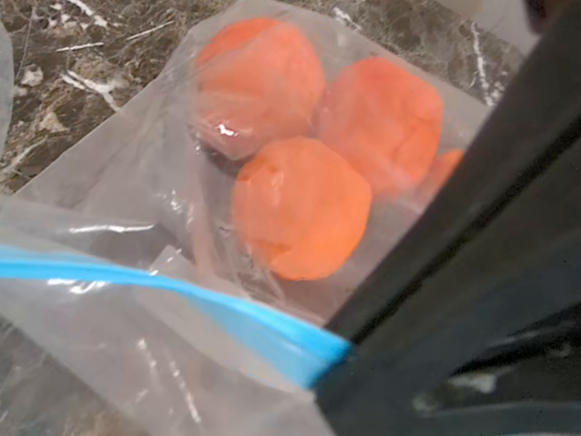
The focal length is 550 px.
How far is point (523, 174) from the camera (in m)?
0.085
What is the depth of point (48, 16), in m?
0.359
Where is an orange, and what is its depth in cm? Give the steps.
Location: (301, 200)
Edge pixels: (250, 160), (348, 258)
Apparent span = sqrt((348 - 250)**2 + (258 - 160)**2) = 139 px
Physical span ~ 6.8 cm
Depth = focal length * physical span / apparent span = 550 * 6.8 / 139 = 26.9 cm
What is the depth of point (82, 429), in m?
0.229
